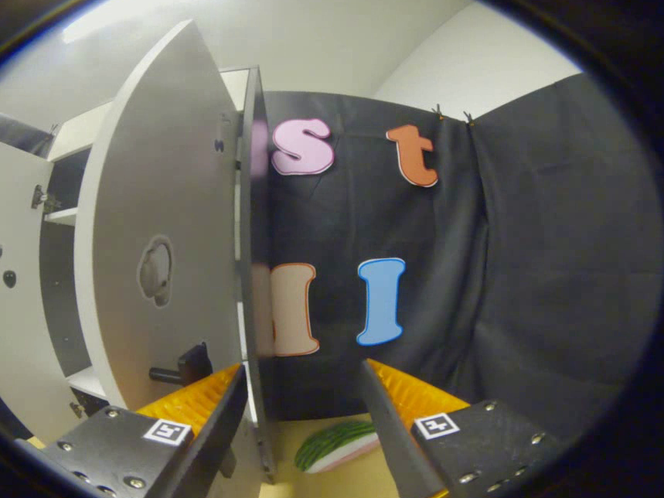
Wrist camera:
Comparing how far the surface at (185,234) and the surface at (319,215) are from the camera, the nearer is the surface at (185,234).
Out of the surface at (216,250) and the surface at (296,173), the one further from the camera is the surface at (296,173).
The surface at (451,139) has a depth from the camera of 864 millimeters.
